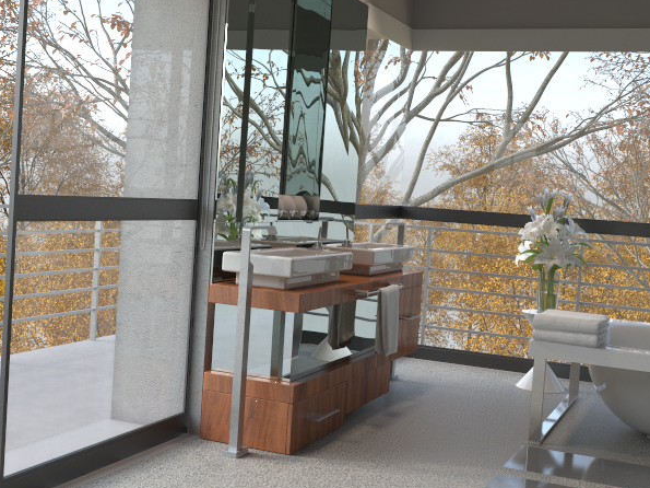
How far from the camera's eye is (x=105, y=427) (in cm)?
647

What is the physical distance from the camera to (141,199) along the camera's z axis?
13.0ft

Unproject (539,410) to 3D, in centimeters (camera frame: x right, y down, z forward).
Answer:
(104, 81, 473)

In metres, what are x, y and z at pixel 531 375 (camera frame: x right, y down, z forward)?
(1.30, 0.83, 6.13)

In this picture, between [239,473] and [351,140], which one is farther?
[351,140]

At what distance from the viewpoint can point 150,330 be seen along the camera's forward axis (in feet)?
21.1

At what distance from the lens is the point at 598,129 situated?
18476 millimetres

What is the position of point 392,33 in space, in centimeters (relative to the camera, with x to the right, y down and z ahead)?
(45, -140, 644)

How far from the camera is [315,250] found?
16.1 ft

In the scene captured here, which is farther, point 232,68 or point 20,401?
point 20,401

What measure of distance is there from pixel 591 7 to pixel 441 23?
1.01 meters

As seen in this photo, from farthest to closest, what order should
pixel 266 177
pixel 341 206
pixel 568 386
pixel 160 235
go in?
1. pixel 160 235
2. pixel 568 386
3. pixel 341 206
4. pixel 266 177

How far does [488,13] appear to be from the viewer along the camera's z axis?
666 centimetres

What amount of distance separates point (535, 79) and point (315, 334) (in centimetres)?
499

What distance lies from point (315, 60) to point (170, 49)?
2.11 metres

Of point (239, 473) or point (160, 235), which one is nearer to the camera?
point (239, 473)

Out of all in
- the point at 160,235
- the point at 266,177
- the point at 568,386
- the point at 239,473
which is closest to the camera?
the point at 239,473

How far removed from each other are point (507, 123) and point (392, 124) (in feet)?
33.9

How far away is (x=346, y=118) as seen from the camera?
5748 millimetres

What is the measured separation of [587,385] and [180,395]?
2.69 metres

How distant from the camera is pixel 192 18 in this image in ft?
23.6

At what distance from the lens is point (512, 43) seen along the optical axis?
259 inches

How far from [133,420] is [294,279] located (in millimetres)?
2564
